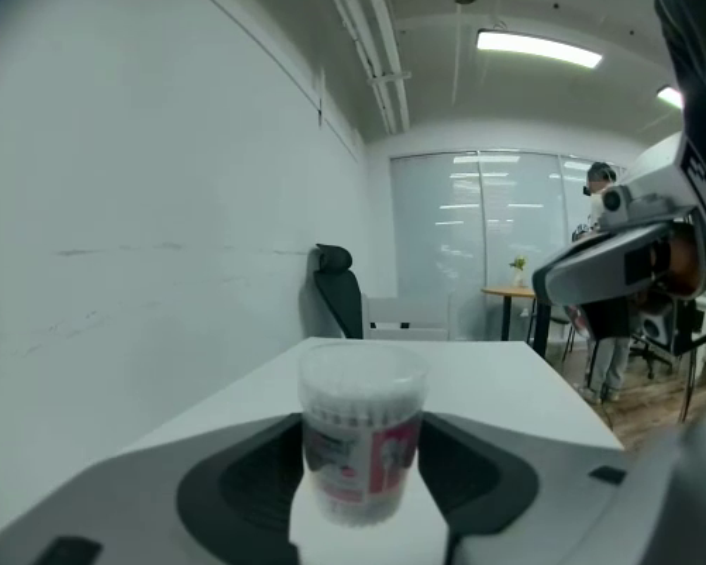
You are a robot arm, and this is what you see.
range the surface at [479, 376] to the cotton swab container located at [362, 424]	35 cm
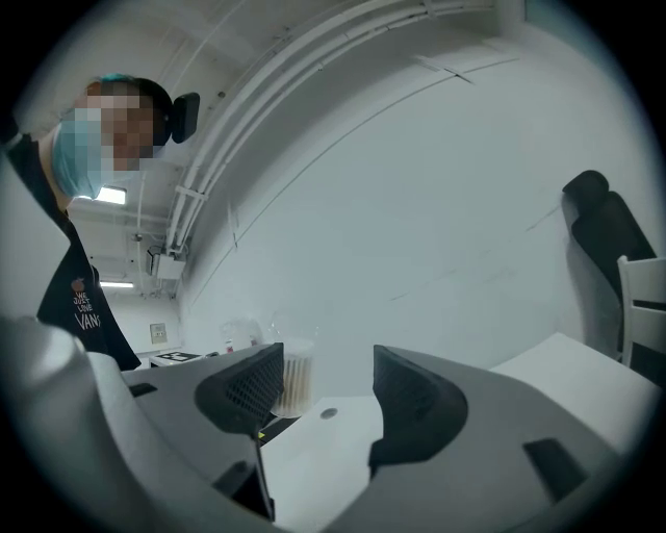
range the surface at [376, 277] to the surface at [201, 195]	198 cm
